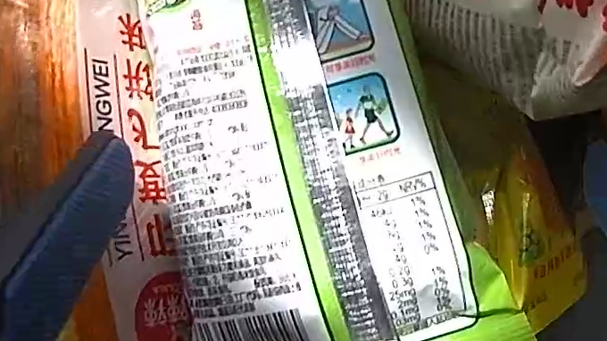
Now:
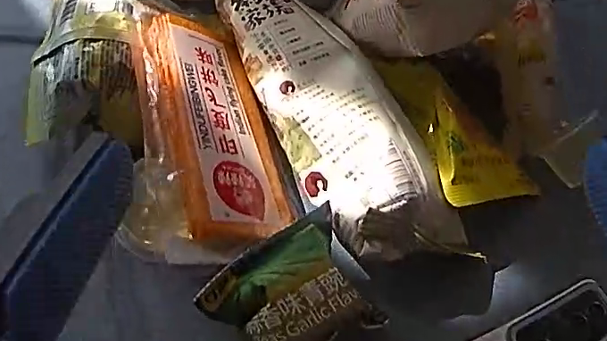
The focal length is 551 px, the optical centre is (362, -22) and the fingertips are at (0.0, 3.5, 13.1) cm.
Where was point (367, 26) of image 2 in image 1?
[436, 23]
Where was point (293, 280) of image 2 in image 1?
out of view
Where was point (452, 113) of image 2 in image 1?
[531, 192]
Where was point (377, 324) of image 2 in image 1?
out of view
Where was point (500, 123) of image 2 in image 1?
[572, 192]
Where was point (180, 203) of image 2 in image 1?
out of view
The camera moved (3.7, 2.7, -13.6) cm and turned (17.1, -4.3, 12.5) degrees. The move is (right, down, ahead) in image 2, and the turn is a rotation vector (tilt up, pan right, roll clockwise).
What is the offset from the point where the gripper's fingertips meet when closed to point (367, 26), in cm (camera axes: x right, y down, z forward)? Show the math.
In image 1: (436, 23)
Lens distortion: small
Without the rotation = (436, 23) rotated by (-17.1, 4.3, -12.5) degrees = (513, 175)
Disparity in y = 175 − 26 = 149 px
Pixels from centre = 175 − (-22) = 197 px
Depth = (focal length × move down − pixels from centre × move ahead) ÷ disparity = (551 × 2.7 − 197 × (-13.6)) ÷ 149 = (1487.7 − (-2679.2)) ÷ 149 = 4166.9 ÷ 149 = 28.0 cm
Right of the camera = (x − centre x) × depth ÷ focal length = (367 − 362) × 28.0 ÷ 551 = 0.3 cm
Down from the camera = (y − centre y) × depth ÷ focal length = (26 − (-22)) × 28.0 ÷ 551 = 2.4 cm
From the fingertips = (right, down, depth) − fingertips = (0.3, 2.4, 28.0) − (0.0, 3.5, 13.1) = (0.3, -1.1, 14.9) cm
Between the fingers? no
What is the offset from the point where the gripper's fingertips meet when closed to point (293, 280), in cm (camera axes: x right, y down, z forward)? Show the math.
In image 1: out of view, so can't triangulate
Depth by eye ≈ 17.8 cm
Right of the camera ≈ -2.5 cm
Down from the camera ≈ 11.0 cm
From the fingertips = (right, down, depth) − fingertips = (-2.5, 11.0, 17.8) − (0.0, 3.5, 13.1) = (-2.5, 7.5, 4.7) cm
Between the fingers? no
